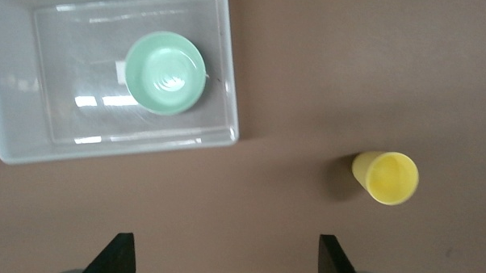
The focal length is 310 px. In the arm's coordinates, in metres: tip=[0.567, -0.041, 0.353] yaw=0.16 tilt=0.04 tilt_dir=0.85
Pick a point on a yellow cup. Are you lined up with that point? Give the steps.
Yellow cup: pixel (387, 175)
Going straight down, the gripper lands at: (233, 159)
Gap right in the image: about 0.246 m
Gap up in the image: about -0.028 m
Image right, in the arm's axes = (cos(yaw), sin(yaw)) = (cos(0.16), sin(0.16)) = (0.987, 0.159)
Image up, in the arm's axes = (-sin(yaw), cos(yaw)) = (-0.159, 0.987)
Move = gap right * image right + gap up * image up = 0.246 * (0.987, 0.159) + (-0.028) * (-0.159, 0.987) = (0.247, 0.011) m
Target = tip + move = (0.567, -0.041) + (0.247, 0.011) = (0.814, -0.030) m
Length of the move = sqrt(0.247^2 + 0.011^2) = 0.247 m
Lined up (within 0.02 m)? 0.247 >= 0.02, so no
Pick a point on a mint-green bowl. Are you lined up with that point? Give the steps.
Mint-green bowl: pixel (165, 70)
Going straight down, the gripper lands at: (233, 159)
Gap right in the image: about -0.105 m
Gap up in the image: about 0.147 m
Image right, in the arm's axes = (cos(yaw), sin(yaw)) = (cos(0.16), sin(0.16)) = (0.987, 0.159)
Image up, in the arm's axes = (-sin(yaw), cos(yaw)) = (-0.159, 0.987)
Move = gap right * image right + gap up * image up = -0.105 * (0.987, 0.159) + 0.147 * (-0.159, 0.987) = (-0.127, 0.128) m
Target = tip + move = (0.567, -0.041) + (-0.127, 0.128) = (0.440, 0.087) m
Length of the move = sqrt((-0.127)^2 + 0.128^2) = 0.180 m
Lined up (within 0.02 m)? 0.180 >= 0.02, so no
